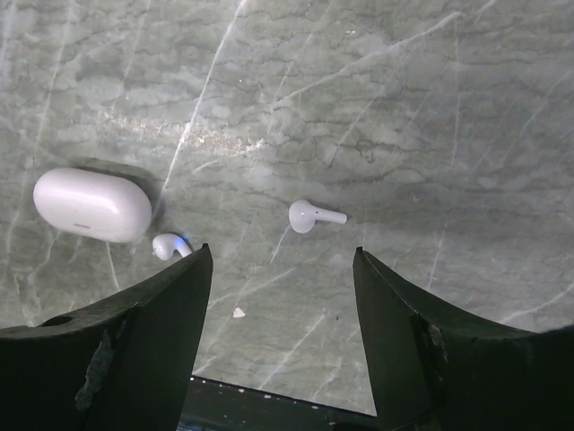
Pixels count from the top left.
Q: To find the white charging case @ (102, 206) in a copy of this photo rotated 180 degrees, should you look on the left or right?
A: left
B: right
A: B
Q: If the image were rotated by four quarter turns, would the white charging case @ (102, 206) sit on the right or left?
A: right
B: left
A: B
